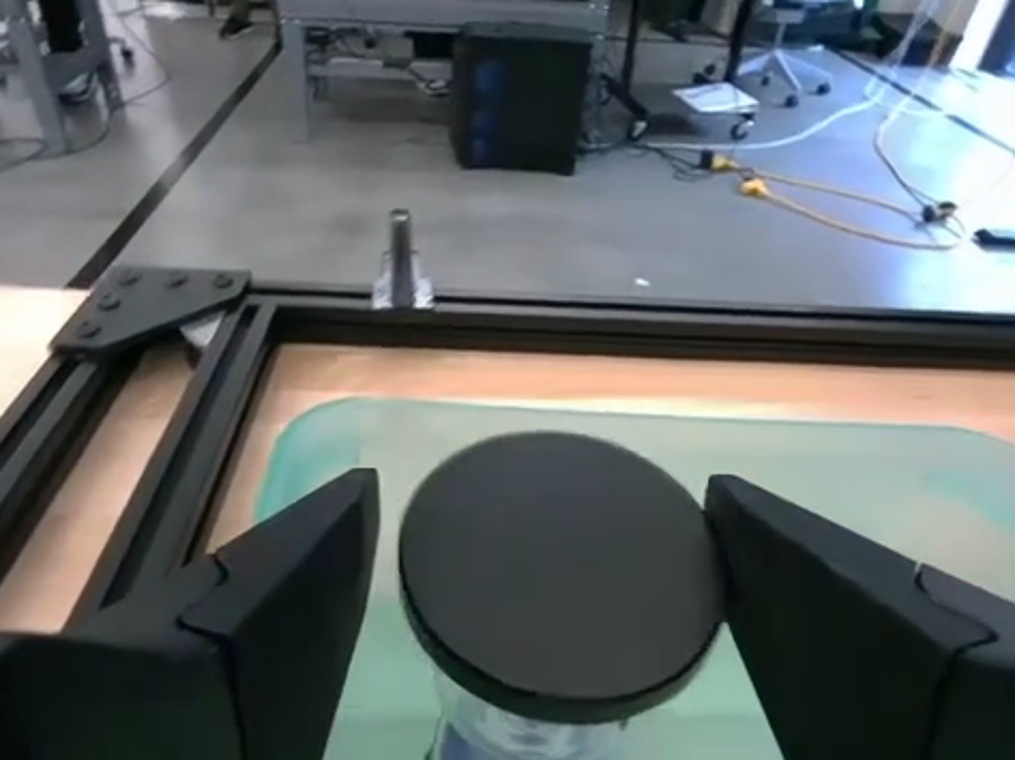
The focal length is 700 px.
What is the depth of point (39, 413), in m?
0.23
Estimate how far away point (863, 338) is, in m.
0.31
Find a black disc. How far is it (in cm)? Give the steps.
Pixel: (561, 565)
Edge pixels: (402, 578), (719, 578)
Size in the image = 719 - 402 = 317 px
Physical size ≈ 4.3 cm
Depth = focal length · physical size / size in the image = 700 · 4.3 / 317 = 9.5 cm
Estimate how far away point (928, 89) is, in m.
3.76
